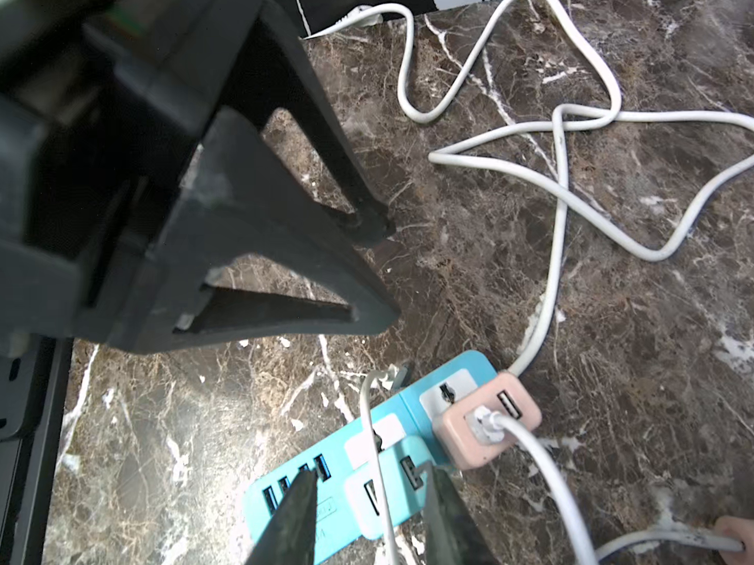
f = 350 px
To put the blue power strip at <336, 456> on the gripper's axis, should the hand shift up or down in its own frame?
Down.
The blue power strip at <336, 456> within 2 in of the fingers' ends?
No.
